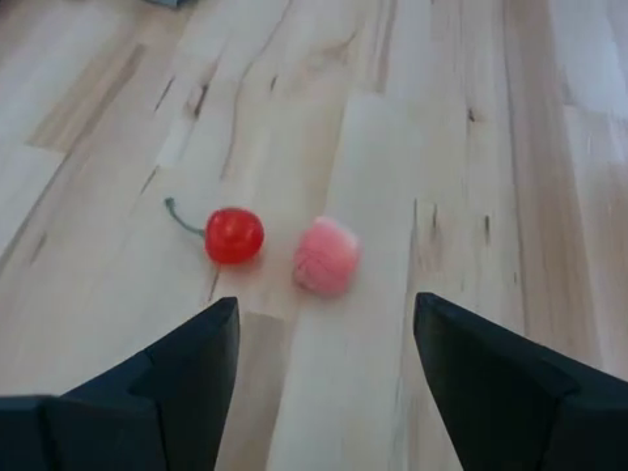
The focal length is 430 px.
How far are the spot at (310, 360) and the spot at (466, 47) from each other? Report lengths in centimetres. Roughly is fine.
Around 24 cm.
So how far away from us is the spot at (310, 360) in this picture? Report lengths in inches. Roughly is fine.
That's 7 in.
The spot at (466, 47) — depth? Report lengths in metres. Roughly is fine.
Estimated at 0.29 m.
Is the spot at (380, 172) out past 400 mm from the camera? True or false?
false
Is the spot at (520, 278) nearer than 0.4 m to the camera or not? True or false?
true
